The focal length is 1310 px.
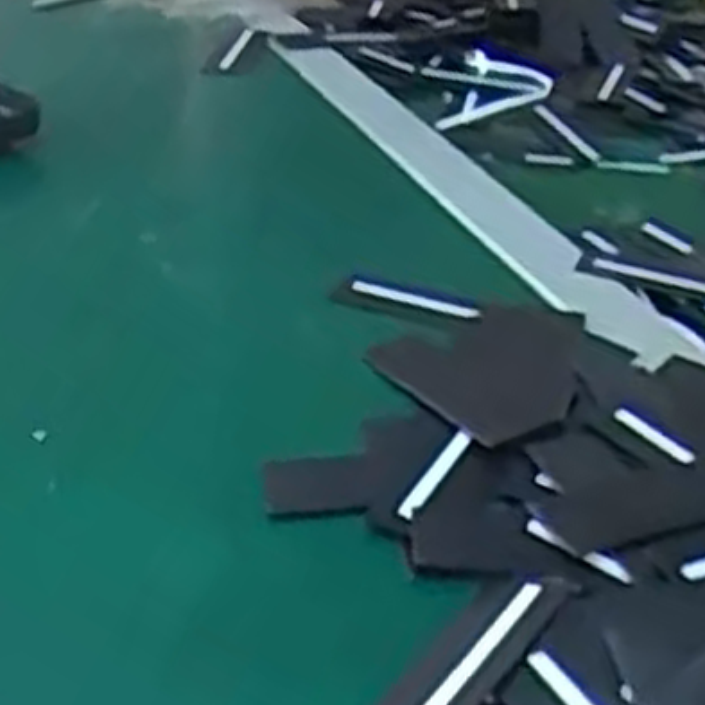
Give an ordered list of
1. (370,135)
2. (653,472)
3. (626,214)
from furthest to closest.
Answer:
1. (370,135)
2. (626,214)
3. (653,472)

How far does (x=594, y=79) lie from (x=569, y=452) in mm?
480

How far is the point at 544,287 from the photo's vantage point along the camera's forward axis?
0.633 metres

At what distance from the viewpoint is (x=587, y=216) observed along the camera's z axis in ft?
2.381

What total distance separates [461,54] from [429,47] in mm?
34

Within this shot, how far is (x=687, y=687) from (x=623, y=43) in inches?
26.38

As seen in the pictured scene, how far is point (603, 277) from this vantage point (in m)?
0.648

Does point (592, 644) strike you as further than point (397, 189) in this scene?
No

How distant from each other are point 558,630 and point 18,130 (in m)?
0.468

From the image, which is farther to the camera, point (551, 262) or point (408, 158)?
point (408, 158)

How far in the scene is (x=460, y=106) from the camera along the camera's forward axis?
85.3 centimetres

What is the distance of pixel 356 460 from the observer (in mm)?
499

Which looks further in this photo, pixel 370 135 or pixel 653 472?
pixel 370 135

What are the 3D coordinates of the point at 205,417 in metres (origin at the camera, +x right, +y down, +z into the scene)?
(-0.065, 0.028, 0.578)

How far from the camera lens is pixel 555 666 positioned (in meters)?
0.405

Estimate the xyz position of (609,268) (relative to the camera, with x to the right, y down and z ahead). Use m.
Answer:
(0.128, -0.042, 0.656)

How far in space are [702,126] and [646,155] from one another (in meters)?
0.057

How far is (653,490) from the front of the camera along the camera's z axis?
1.597 feet

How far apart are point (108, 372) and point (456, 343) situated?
16.2 cm

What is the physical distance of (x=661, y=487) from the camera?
488mm

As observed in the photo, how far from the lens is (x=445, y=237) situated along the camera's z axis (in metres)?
0.714

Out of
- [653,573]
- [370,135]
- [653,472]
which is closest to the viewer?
[653,573]

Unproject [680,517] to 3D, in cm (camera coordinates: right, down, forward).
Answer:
(11.5, 5.7, 46.9)
